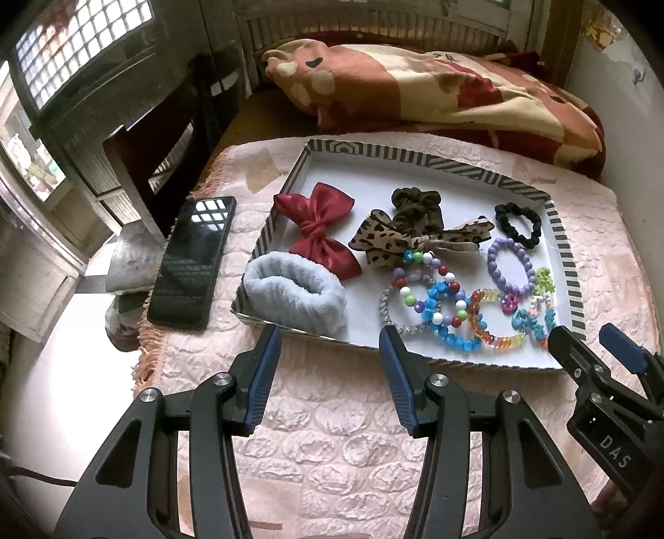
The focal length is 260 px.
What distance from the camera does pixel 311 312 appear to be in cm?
16.8

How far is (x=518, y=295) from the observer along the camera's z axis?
0.675 ft

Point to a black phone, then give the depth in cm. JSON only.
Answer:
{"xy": [193, 261], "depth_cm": 23.8}

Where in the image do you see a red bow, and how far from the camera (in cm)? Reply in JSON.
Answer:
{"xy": [322, 230], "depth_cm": 23.1}

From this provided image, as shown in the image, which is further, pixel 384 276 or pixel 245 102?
pixel 245 102

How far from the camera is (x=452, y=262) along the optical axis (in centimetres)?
22.9

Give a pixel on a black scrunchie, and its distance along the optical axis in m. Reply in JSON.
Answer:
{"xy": [519, 224], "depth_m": 0.248}

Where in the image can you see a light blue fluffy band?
(293, 294)

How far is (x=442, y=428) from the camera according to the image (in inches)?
2.20

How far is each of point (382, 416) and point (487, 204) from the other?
10.31 inches

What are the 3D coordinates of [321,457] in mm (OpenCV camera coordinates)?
(-5, 143, 159)

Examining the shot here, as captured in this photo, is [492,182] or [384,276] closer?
[384,276]

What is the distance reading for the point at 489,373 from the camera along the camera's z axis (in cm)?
17.8

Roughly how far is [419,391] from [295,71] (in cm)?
35.7

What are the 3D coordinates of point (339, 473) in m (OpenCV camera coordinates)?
(0.008, 0.155, 0.151)

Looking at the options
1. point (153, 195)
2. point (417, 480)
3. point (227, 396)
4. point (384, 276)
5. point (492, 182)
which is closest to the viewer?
point (227, 396)

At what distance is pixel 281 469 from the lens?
6.06 inches

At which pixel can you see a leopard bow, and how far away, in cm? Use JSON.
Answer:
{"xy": [411, 241], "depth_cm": 21.4}

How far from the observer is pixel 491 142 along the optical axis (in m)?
0.30

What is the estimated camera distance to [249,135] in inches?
14.61

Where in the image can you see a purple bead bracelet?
(511, 265)

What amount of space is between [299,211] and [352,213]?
2.37 inches

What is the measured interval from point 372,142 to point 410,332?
23.1 cm
